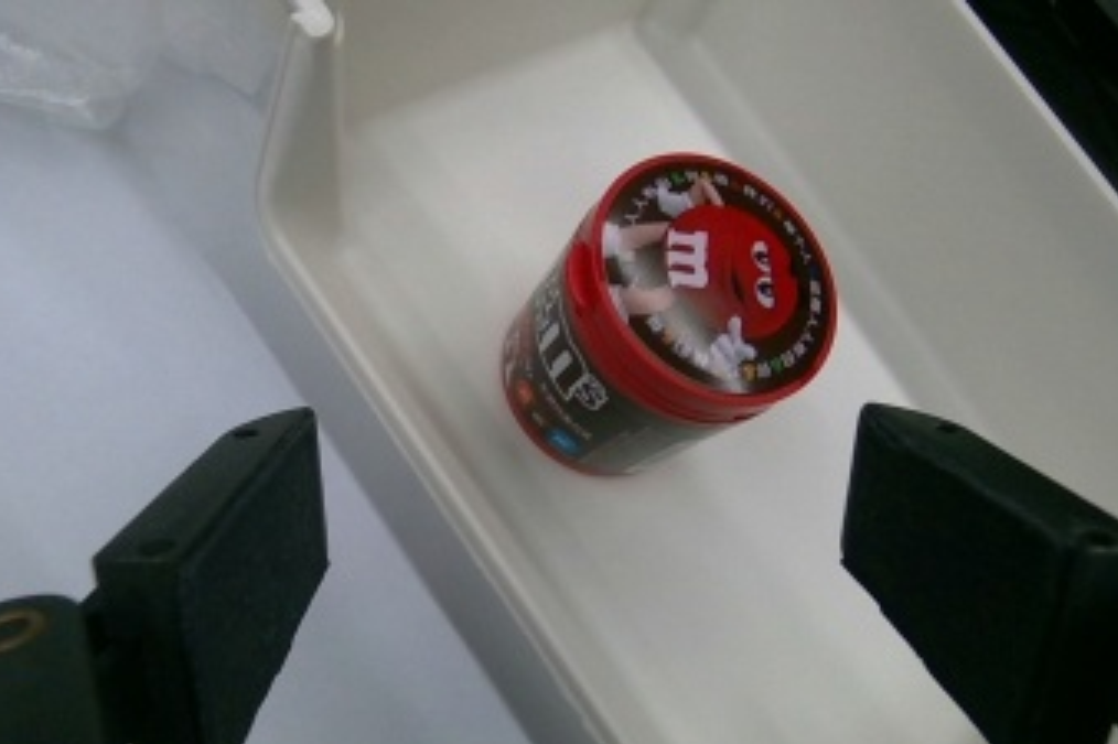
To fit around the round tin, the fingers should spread six centimetres.
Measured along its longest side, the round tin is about nine centimetres.
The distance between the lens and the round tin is fifteen centimetres.
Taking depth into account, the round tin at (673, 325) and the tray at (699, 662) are twelve centimetres apart.
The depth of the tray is twenty-two centimetres.
